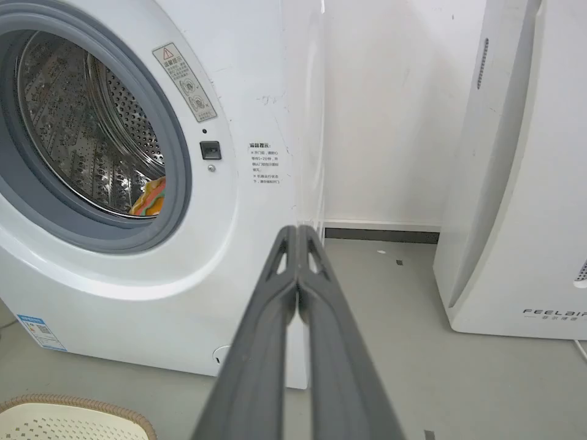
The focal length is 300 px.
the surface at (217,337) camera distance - 51.6 cm
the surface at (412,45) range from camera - 67.9 cm
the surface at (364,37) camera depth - 68.7 cm
